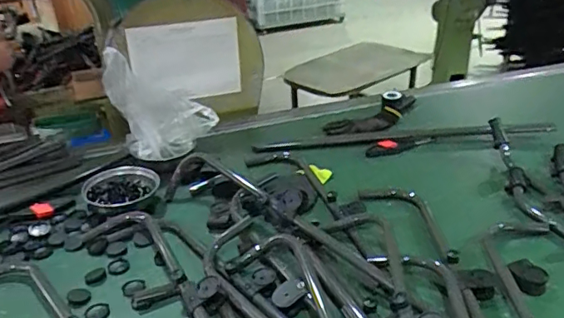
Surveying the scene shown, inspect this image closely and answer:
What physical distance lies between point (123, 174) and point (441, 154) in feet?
2.34

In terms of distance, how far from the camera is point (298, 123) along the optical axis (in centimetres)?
132.5

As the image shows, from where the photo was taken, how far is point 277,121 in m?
1.33

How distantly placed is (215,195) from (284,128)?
0.32 m

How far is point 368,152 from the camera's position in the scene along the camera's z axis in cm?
119.3

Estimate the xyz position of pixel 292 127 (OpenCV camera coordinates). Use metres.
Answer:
(0.027, -0.080, 1.305)

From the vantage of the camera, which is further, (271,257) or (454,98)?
(454,98)

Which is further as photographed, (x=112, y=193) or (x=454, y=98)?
(x=454, y=98)

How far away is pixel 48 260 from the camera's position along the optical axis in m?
0.91

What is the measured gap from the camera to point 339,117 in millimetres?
1359

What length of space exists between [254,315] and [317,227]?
0.677 feet

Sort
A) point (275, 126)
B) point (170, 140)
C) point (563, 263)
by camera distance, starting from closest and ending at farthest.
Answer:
1. point (563, 263)
2. point (170, 140)
3. point (275, 126)

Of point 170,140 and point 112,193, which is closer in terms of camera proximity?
point 112,193

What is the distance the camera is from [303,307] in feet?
2.50

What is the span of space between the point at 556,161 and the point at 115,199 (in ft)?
3.04

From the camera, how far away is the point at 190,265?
0.88 m

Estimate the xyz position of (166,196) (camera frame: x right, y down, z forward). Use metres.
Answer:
(-0.241, 0.079, 1.061)

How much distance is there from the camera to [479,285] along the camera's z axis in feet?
2.54

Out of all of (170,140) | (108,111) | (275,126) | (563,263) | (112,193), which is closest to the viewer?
(563,263)

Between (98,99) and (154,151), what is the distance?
1.434 feet

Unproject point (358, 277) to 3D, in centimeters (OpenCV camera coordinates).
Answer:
(12.6, 19.7, 84.2)

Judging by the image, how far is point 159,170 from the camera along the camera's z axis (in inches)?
43.77

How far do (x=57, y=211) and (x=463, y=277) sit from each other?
764 mm
